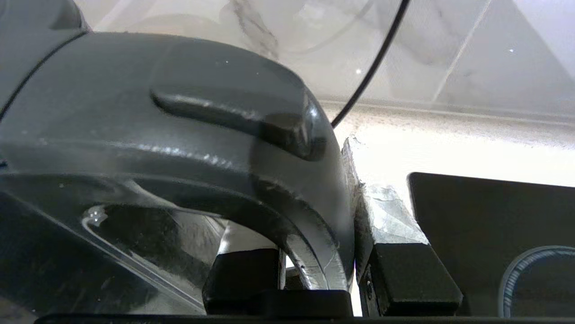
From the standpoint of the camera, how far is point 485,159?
1.261 ft

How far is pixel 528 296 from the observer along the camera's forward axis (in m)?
0.294

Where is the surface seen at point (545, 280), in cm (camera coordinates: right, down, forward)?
(26.5, 11.8, 30.0)

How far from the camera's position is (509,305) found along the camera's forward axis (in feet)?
0.958

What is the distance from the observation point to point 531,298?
0.293m

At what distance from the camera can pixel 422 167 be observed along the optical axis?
0.386 metres

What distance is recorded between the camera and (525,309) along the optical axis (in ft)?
0.950

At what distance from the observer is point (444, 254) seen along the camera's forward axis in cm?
32.1

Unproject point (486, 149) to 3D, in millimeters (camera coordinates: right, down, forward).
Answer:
(264, -22, 386)

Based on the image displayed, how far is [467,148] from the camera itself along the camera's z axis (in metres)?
0.389

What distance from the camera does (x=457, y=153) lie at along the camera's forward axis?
38.9cm
